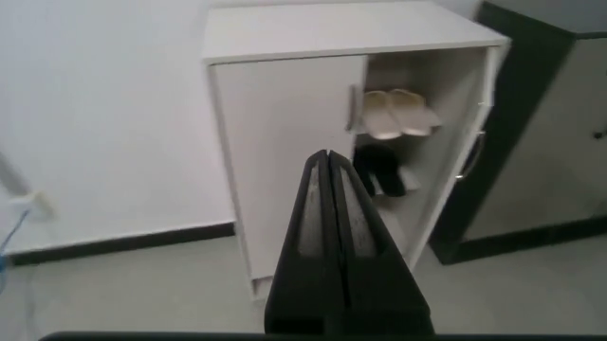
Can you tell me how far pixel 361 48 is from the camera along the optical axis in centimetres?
51.5

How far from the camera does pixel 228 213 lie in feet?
3.787

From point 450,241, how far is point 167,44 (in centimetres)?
105.1

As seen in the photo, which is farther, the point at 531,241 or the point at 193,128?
the point at 531,241

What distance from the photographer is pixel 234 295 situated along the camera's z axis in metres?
1.067

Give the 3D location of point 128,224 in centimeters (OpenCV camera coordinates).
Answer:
(-60.9, 17.3, 108.7)

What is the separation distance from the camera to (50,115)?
790 mm

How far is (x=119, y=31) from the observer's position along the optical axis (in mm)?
703

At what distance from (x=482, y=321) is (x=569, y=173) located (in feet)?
1.822

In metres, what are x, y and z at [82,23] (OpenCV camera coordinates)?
(-0.480, -0.332, 0.678)

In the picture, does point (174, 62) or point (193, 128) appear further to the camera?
point (193, 128)

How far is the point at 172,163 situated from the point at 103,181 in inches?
8.52

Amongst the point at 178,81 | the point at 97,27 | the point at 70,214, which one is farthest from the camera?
the point at 70,214

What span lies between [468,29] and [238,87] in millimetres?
450

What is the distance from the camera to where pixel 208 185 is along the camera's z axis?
41.14 inches

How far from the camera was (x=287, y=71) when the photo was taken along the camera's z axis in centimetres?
51.9

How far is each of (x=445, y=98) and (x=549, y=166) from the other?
420 millimetres

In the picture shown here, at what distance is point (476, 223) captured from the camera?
3.315ft

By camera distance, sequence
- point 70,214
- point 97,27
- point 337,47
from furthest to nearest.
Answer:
point 70,214
point 97,27
point 337,47

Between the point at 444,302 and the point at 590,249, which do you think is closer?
the point at 444,302

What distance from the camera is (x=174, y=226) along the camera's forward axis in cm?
114.2

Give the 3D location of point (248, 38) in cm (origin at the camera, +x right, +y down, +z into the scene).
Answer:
(-9.2, -23.5, 53.6)

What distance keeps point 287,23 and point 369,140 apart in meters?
0.532
